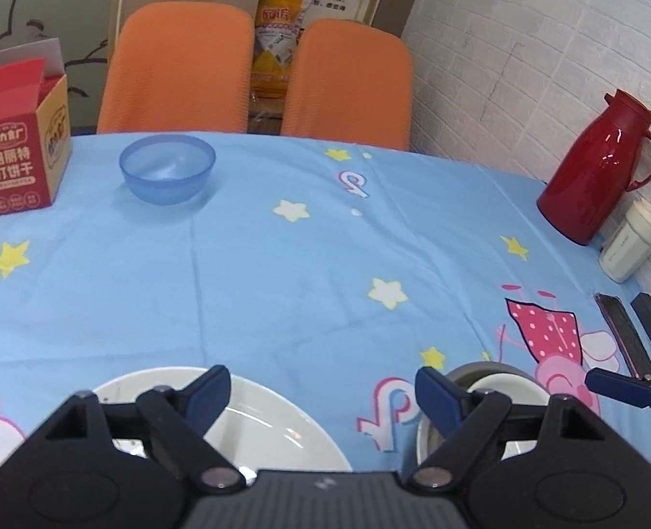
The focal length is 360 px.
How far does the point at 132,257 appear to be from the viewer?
27.8cm

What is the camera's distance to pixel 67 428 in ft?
0.227

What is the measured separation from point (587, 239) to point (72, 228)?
2.518 ft

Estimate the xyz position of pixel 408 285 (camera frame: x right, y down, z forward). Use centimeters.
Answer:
(8.0, 2.0, 34.1)

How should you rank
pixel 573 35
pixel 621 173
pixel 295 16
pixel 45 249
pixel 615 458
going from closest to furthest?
1. pixel 615 458
2. pixel 45 249
3. pixel 621 173
4. pixel 573 35
5. pixel 295 16

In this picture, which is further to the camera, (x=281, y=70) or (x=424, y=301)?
(x=281, y=70)

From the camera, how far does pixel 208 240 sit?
0.316 metres

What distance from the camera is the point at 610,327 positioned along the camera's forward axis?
388 mm

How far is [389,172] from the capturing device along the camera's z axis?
0.500 metres

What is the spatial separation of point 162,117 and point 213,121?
0.424 ft

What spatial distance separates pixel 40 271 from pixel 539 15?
1.067m

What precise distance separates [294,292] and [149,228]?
0.491 feet

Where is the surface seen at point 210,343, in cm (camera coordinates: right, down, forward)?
(-8.2, 5.5, 24.5)

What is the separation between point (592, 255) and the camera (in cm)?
53.1

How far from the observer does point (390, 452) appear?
218 millimetres

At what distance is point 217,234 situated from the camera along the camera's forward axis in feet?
1.065

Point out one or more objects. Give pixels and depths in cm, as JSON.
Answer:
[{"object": "red thermos jug", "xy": [598, 164], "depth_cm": 46.8}, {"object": "blue translucent bowl", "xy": [167, 169], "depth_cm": 37.2}]

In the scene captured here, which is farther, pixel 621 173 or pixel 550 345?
pixel 621 173
